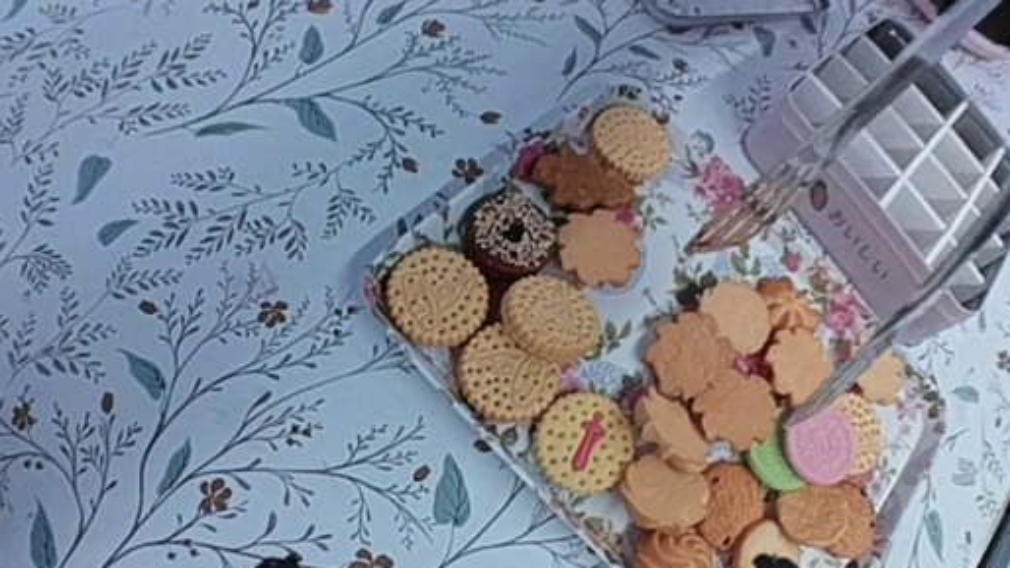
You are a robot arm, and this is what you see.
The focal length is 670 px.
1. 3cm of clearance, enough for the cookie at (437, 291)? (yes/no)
no
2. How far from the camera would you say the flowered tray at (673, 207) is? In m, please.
0.38m
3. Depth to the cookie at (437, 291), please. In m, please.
0.31m
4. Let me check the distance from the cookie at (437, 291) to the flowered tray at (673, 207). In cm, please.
15cm
